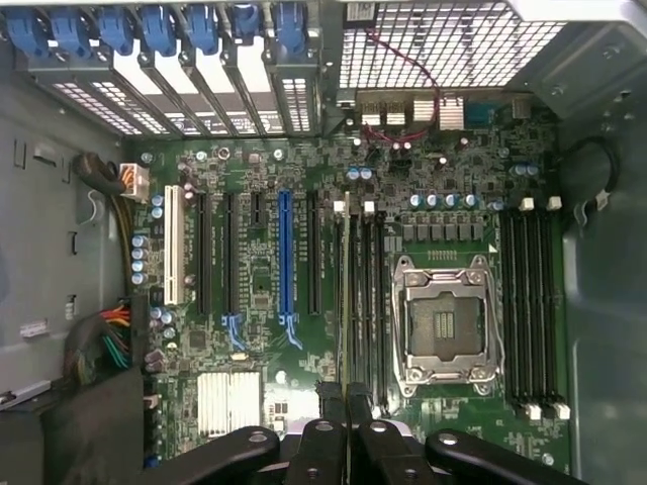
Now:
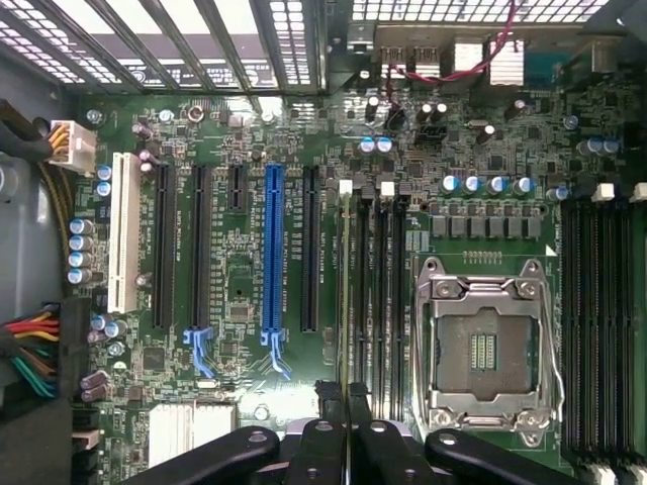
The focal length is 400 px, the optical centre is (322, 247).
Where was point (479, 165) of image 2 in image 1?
[437, 186]
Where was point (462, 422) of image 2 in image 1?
[430, 378]
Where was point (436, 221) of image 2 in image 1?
[406, 229]
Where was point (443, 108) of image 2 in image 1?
[408, 146]
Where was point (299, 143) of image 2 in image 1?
[302, 174]
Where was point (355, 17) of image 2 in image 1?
[341, 86]
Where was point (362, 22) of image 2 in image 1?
[346, 89]
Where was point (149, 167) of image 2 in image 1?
[191, 195]
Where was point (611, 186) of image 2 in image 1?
[531, 199]
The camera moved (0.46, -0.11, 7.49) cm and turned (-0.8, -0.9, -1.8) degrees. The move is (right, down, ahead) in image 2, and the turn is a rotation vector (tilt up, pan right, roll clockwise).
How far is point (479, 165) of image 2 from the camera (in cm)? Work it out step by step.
Match in image 1: (437, 186)
Lens distortion: small
With the camera's turn undone = (437, 186) rotated by (0.8, 0.9, 1.8) degrees = (446, 184)
Disparity in x = 446 - 479 = -33 px
Pixels from centre = 446 - 322 = 124 px
Depth = (focal length * move right - pixels from centre * move ahead) / disparity = (400 * 0.46 - 124 * 7.49) / (-33) = (184 - 928.76) / (-33) = -744.76 / (-33) = 22.6 cm
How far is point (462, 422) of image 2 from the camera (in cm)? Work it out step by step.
Match in image 1: (430, 378)
Lens distortion: small
With the camera's turn undone = (430, 378) rotated by (0.8, 0.9, 1.8) degrees = (432, 376)
Disparity in y = 376 - 422 = -46 px
Pixels from centre = 376 - 247 = 129 px
Depth = (focal length * move down - pixels from centre * move ahead) / disparity = (400 * (-0.11) - 129 * 7.49) / (-46) = (-44 - 966.21) / (-46) = -1010.21 / (-46) = 22.0 cm
